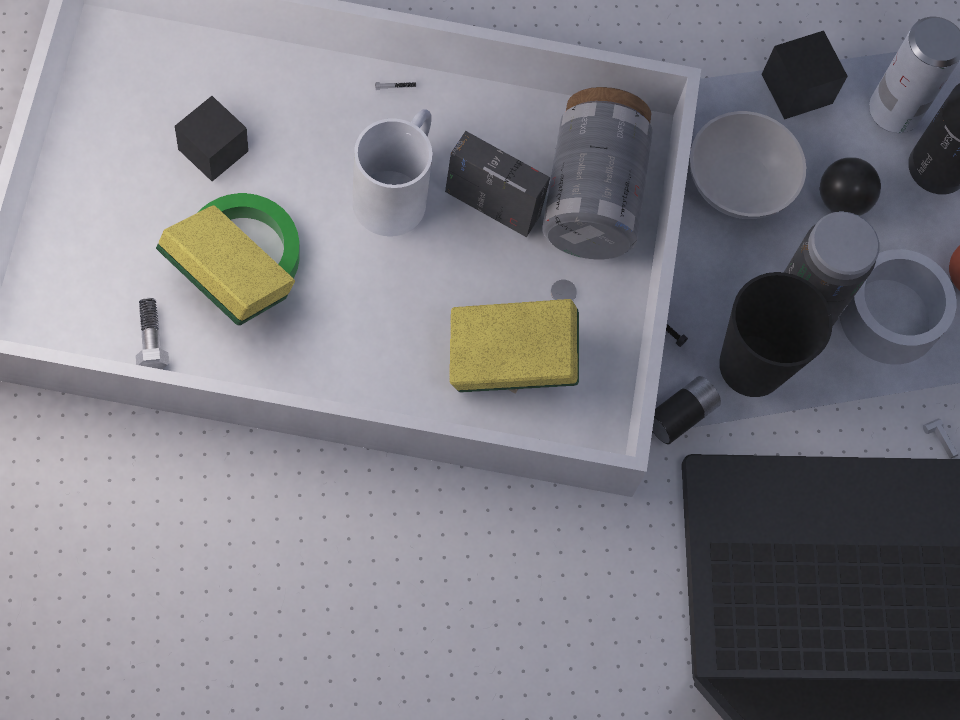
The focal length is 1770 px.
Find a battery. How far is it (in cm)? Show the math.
Pixel: (685, 409)
Edges: (654, 432), (713, 387)
Span in pixels = sqrt((713 - 654)**2 + (432 - 387)**2) = 74 px
True span ~ 6.6 cm
Depth = focal length * true span / span in pixels = 1770 * 6.6 / 74 = 157.9 cm
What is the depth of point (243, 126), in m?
1.613
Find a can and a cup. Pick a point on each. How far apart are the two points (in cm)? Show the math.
Can: pixel (916, 74), depth ~ 162.5 cm
Cup: pixel (773, 332), depth ~ 161.4 cm
Gap across the image ~ 27.2 cm
Depth gap = 162.5 - 161.4 = 1.1 cm
Straight-line distance = sqrt(gap across the image**2 + depth gap**2) = sqrt(27.2**2 + 1.1**2) = 27.2 cm
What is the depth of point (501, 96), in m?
1.700
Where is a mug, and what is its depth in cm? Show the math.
Pixel: (392, 164)
Edges: (389, 235), (394, 119)
Span in pixels = sqrt((394 - 389)**2 + (235 - 119)**2) = 116 px
True span ~ 11.1 cm
Depth = focal length * true span / span in pixels = 1770 * 11.1 / 116 = 169.4 cm
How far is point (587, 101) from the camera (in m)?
1.622
